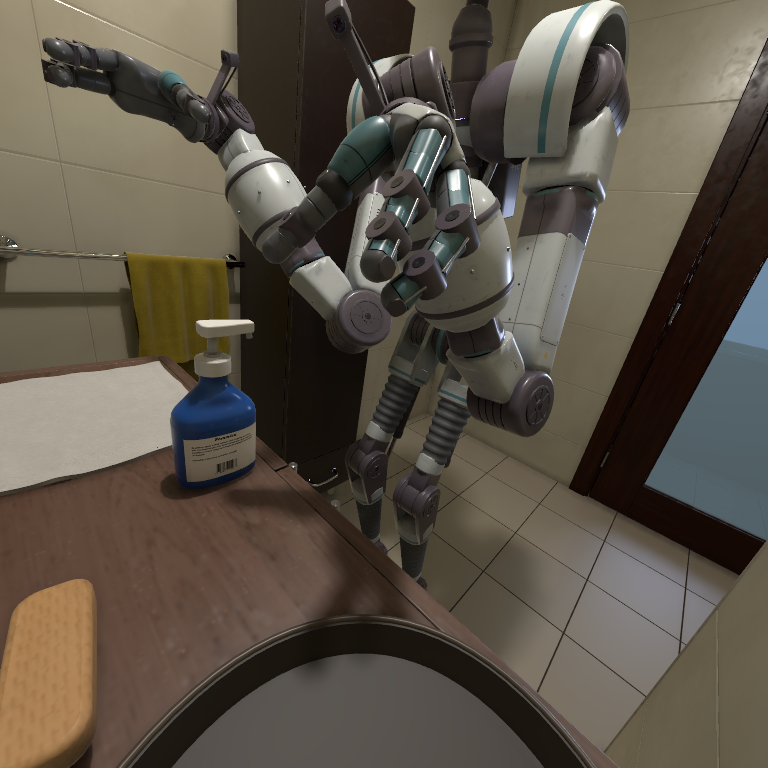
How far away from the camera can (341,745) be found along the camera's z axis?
18.6cm

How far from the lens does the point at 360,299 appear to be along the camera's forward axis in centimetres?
67.6

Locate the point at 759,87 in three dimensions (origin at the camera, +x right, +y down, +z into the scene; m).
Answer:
(1.312, -1.036, 1.205)

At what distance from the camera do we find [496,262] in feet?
1.322

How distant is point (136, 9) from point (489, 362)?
1.140m

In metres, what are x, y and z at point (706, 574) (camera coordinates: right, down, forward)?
(1.384, 0.818, 1.481)

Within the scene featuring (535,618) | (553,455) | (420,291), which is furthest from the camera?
(553,455)

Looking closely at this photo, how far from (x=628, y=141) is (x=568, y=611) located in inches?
74.91

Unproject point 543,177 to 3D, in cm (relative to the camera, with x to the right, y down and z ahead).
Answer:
(25.1, -32.5, 54.2)

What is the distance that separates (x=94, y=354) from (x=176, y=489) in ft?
2.951

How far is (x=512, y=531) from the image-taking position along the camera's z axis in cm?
154.3

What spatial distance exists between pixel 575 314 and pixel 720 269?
1.747 feet

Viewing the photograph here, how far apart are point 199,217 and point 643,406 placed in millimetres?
1957

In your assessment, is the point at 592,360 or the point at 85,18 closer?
the point at 85,18

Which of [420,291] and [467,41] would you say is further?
[467,41]

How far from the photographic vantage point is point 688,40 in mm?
1306

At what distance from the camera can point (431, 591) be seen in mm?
1215

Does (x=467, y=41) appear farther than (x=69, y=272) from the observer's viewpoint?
No

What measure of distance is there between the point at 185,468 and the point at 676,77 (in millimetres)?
2104

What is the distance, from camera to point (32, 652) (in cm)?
17.9

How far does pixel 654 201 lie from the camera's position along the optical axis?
1.455 meters

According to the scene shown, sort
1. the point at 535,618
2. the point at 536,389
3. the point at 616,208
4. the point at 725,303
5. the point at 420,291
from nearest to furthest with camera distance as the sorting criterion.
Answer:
the point at 420,291, the point at 536,389, the point at 535,618, the point at 725,303, the point at 616,208

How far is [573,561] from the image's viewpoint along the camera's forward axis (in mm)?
1437
